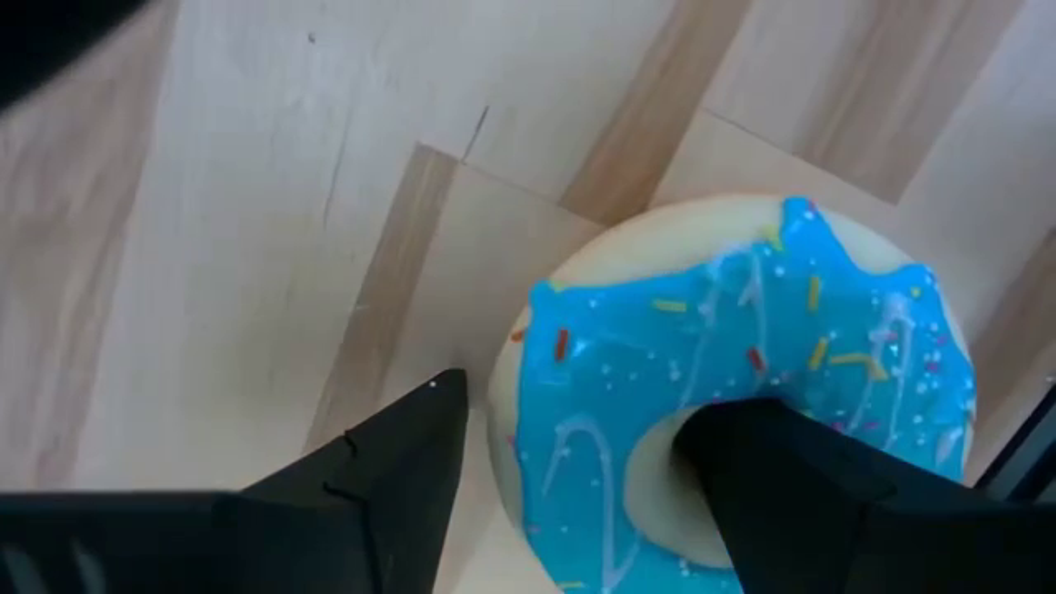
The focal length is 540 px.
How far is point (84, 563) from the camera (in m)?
0.036
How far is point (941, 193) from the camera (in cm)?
9.8
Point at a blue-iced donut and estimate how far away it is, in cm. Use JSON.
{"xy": [756, 311], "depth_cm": 7.9}
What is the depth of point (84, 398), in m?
0.109
